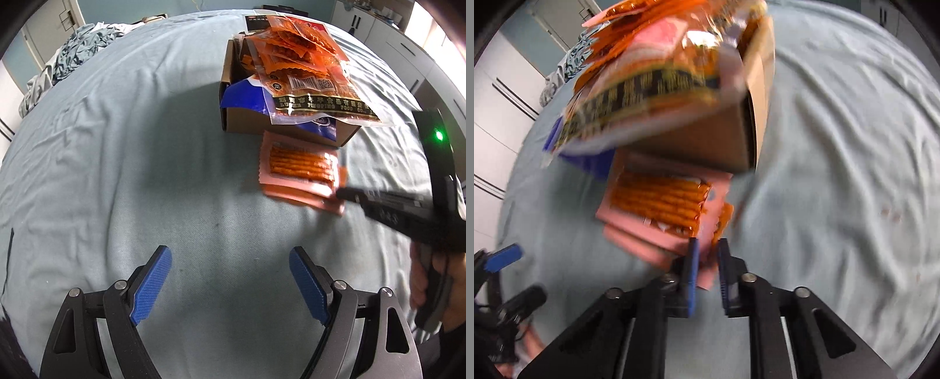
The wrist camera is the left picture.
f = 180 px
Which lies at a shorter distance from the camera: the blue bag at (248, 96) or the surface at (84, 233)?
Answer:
The blue bag at (248, 96).
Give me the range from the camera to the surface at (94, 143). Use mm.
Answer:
221 millimetres.
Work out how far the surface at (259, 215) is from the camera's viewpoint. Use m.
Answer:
0.186 metres.
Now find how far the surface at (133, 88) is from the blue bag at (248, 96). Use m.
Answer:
0.275 metres.
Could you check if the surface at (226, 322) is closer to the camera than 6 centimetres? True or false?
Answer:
False.
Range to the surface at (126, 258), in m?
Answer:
0.167 metres.
